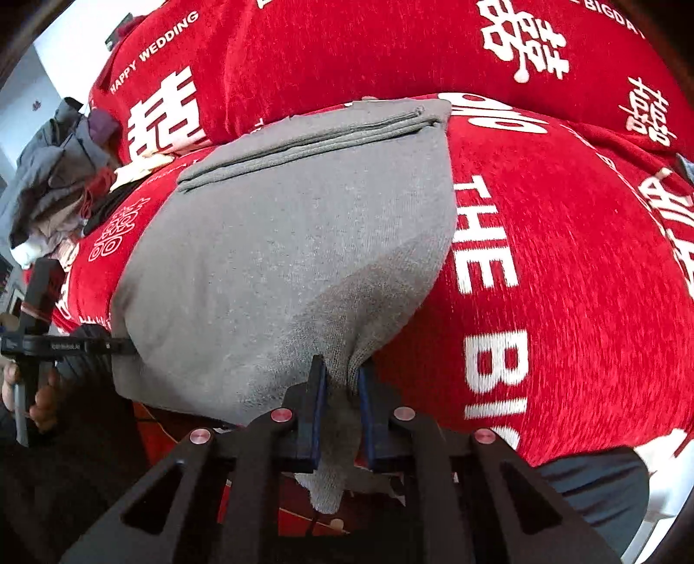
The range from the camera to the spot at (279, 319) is 164 millimetres.
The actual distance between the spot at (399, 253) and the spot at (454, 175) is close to 106 millimetres.
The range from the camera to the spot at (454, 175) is 195 millimetres.
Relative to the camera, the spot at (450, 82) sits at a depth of 328 millimetres.
